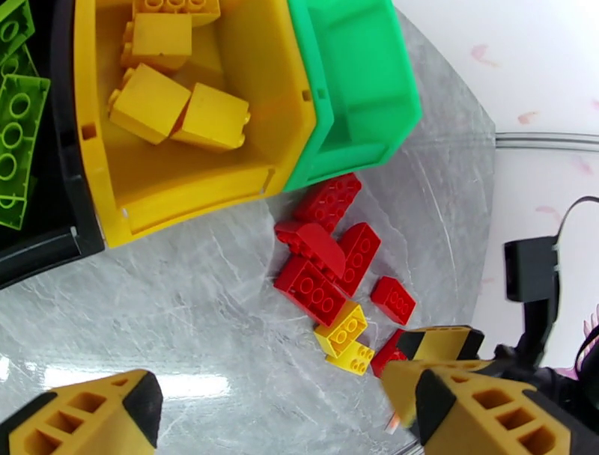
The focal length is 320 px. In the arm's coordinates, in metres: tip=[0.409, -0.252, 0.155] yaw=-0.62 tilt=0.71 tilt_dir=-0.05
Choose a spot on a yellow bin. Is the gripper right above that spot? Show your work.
Yellow bin: at (242, 174)
Going straight down, the gripper lands at: (169, 283)
Gap right in the image ≈ 0.035 m
Gap up in the image ≈ 0.072 m
Image right, in the arm's axes = (cos(yaw), sin(yaw)) = (cos(-0.62), sin(-0.62)) = (0.814, -0.581)
Image up, in the arm's axes = (-sin(yaw), cos(yaw)) = (0.581, 0.814)
Move = gap right × image right + gap up × image up = 0.035 × (0.814, -0.581) + 0.072 × (0.581, 0.814) = (0.070, 0.038) m
Goal = tip + move = (0.409, -0.252) + (0.070, 0.038) = (0.479, -0.214) m
Length of the move = √(0.070² + 0.038²) = 0.080 m
Lined up (within 0.02 m)? 0.080 ≥ 0.02, so no
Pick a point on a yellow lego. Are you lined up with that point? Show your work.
Yellow lego: at (146, 106)
Going straight down, the gripper lands at: (169, 283)
Gap right in the image ≈ -0.023 m
Gap up in the image ≈ 0.110 m
Image right, in the arm's axes = (cos(yaw), sin(yaw)) = (cos(-0.62), sin(-0.62)) = (0.814, -0.581)
Image up, in the arm's axes = (-sin(yaw), cos(yaw)) = (0.581, 0.814)
Move = gap right × image right + gap up × image up = -0.023 × (0.814, -0.581) + 0.110 × (0.581, 0.814) = (0.045, 0.103) m
Goal = tip + move = (0.409, -0.252) + (0.045, 0.103) = (0.454, -0.149) m
Length of the move = √(0.045² + 0.103²) = 0.112 m
Lined up (within 0.02 m)? 0.112 ≥ 0.02, so no
